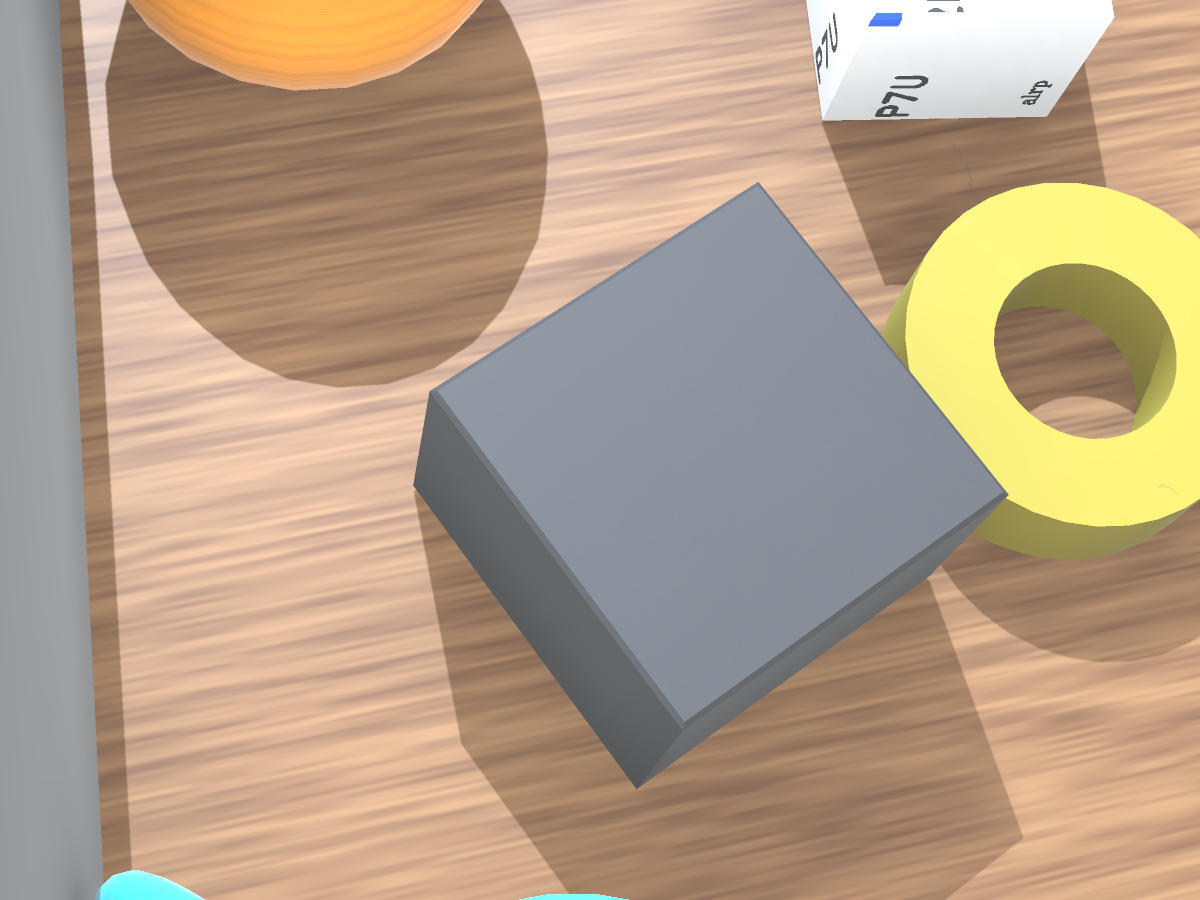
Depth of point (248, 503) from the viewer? 36.7 centimeters.
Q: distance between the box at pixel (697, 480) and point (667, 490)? 0.5 centimeters.
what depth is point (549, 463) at 32.8 centimeters.
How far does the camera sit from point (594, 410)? 33.2 centimeters.
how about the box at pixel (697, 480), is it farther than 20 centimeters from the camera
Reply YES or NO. YES.
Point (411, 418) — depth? 37.6 centimeters.
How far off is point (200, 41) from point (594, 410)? 9.1 centimeters.
